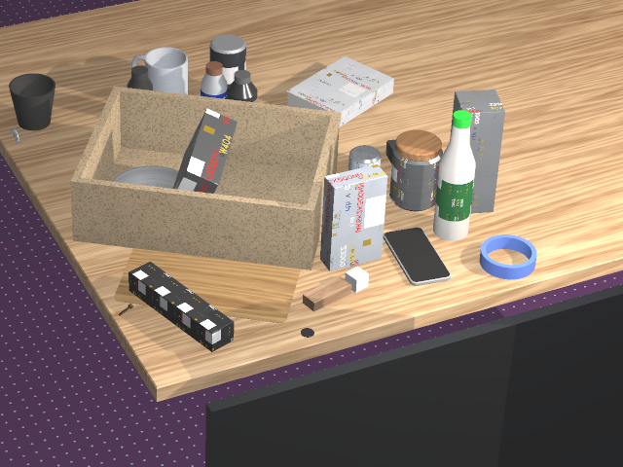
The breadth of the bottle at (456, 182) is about 0.06 m.
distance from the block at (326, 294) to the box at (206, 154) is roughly 0.31 m
